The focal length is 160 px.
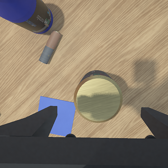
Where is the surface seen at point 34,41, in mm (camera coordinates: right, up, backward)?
(-101, 86, -326)

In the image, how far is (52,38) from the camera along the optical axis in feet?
1.000

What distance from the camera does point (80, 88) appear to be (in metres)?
0.210

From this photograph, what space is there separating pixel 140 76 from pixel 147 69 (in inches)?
0.73

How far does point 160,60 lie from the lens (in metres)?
0.316

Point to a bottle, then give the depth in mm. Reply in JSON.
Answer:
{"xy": [25, 14], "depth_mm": 212}

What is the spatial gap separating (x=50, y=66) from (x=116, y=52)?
0.449 ft

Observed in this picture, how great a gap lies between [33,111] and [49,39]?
0.157 metres

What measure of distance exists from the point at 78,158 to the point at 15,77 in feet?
1.065

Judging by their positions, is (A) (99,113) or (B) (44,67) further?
(B) (44,67)

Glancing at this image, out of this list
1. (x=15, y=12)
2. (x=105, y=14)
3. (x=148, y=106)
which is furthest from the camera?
(x=148, y=106)

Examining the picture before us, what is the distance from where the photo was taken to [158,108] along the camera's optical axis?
13.00 inches

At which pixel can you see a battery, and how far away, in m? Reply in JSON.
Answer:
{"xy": [50, 47], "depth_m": 0.308}

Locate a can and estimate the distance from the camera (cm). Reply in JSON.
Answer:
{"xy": [97, 97], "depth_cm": 21.0}

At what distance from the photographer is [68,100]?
339 mm

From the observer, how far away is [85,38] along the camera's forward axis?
31.9 cm

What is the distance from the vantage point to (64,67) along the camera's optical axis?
33.0 centimetres

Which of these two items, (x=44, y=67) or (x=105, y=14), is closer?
(x=105, y=14)

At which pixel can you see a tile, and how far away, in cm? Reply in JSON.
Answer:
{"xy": [63, 115], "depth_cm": 34.2}

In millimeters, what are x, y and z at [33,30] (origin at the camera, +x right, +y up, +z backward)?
(-91, 96, -291)

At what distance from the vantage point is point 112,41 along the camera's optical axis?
0.317m
